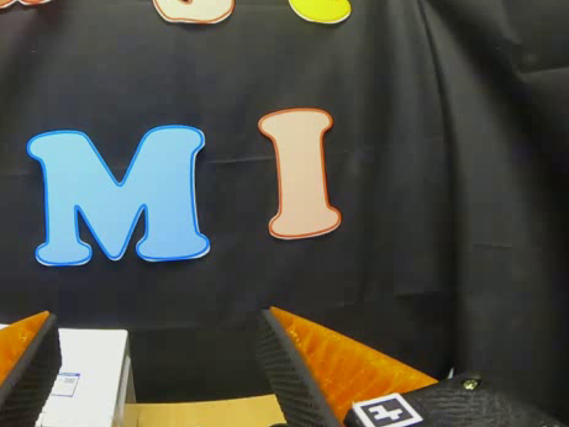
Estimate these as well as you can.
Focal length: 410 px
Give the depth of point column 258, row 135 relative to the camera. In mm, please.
Looks like 787 mm.

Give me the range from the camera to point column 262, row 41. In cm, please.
I'd estimate 77.8 cm.

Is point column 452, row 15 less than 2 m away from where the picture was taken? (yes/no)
Yes

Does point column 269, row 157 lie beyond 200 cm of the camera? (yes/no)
No

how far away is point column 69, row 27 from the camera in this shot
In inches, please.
I'd say 24.6 in.

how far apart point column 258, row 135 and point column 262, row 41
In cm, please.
That's roughly 23.7 cm.

